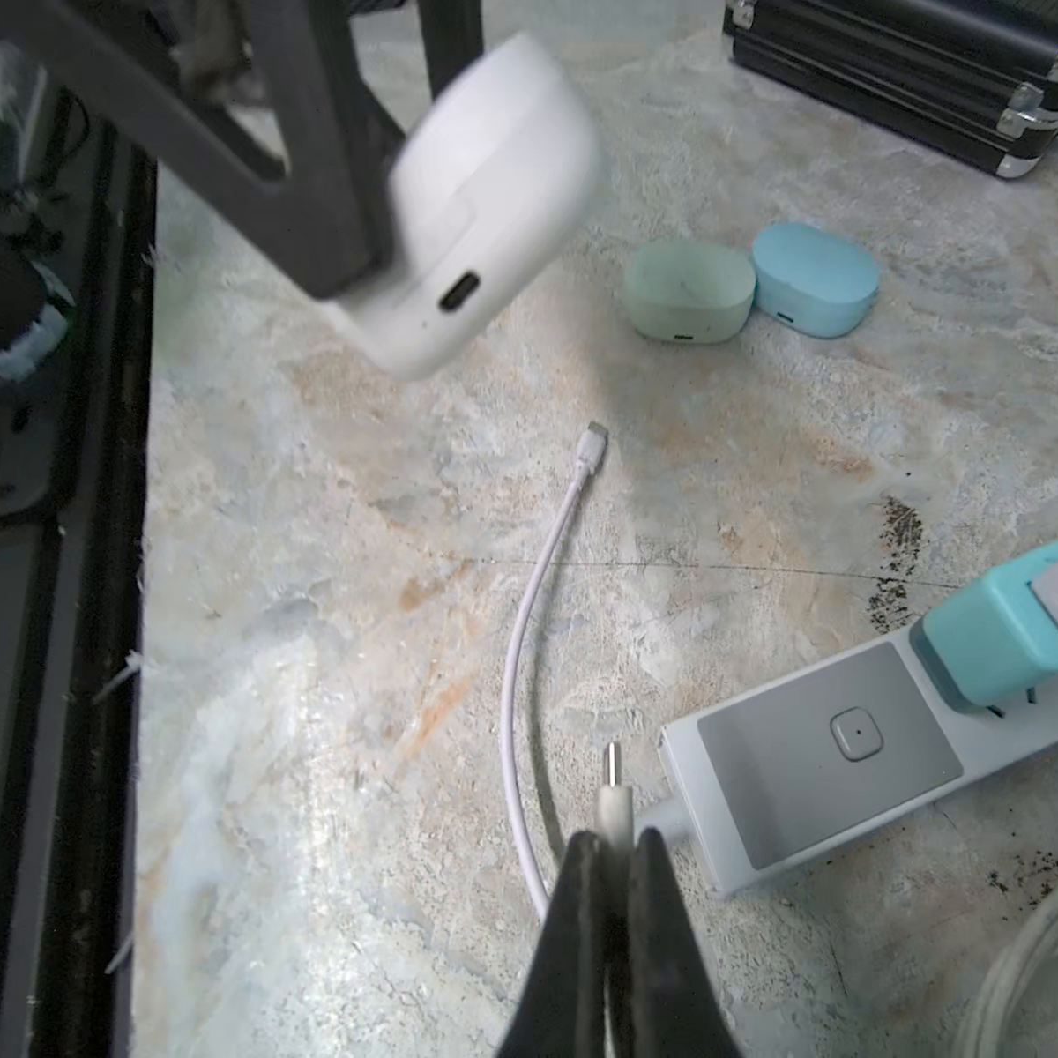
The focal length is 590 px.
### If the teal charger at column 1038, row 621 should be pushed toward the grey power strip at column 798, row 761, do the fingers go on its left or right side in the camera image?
Right

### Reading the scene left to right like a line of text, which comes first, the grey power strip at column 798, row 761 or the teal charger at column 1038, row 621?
The grey power strip

